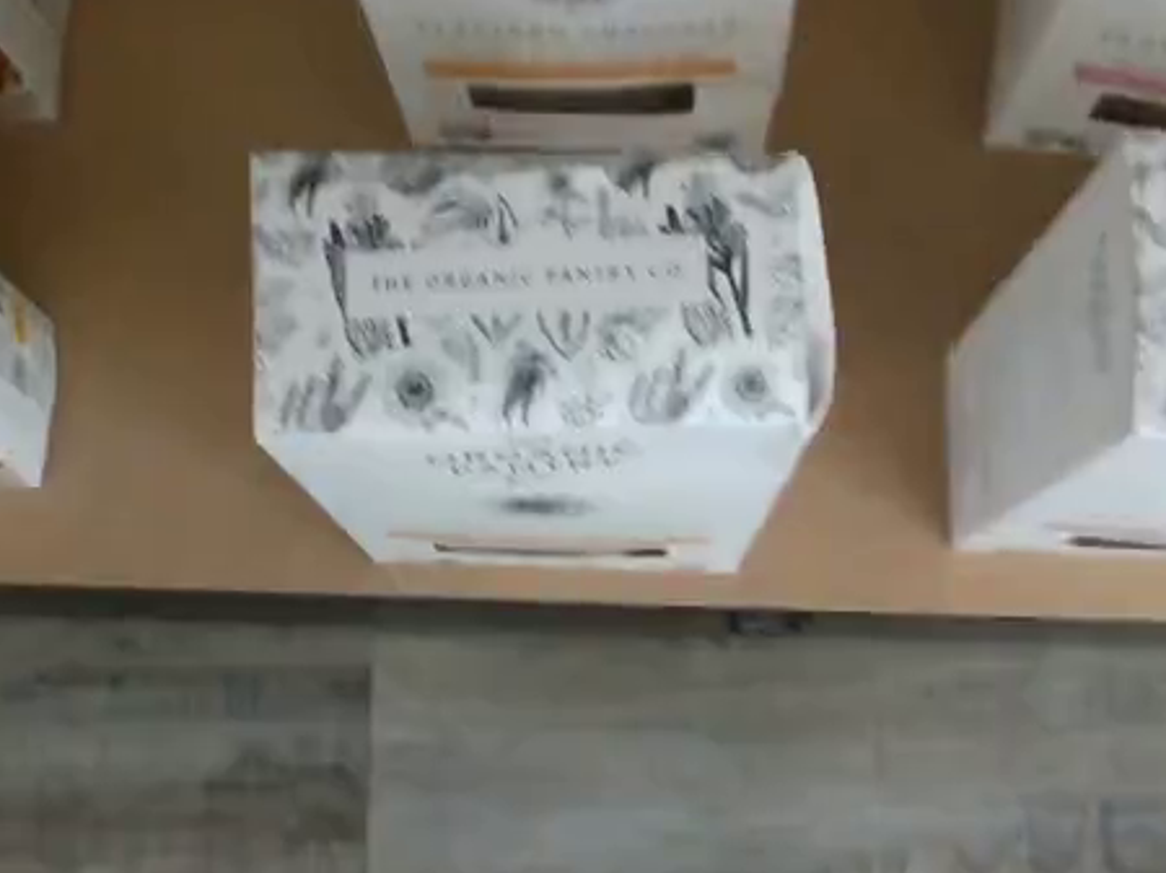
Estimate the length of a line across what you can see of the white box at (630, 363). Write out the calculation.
True size: about 12.2 cm
Opposite edges: (257, 363), (833, 363)
Apparent size = 833 - 257 = 576 px
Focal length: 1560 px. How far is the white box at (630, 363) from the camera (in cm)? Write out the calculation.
Depth = focal length * true size / apparent size = 1560 * 12.2 / 576 = 33.0 cm
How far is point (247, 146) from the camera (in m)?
0.535
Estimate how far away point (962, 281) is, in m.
0.515
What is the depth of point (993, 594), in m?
0.503
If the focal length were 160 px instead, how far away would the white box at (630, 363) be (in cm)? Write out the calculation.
Depth = focal length * true size / apparent size = 160 * 12.2 / 576 = 3.4 cm
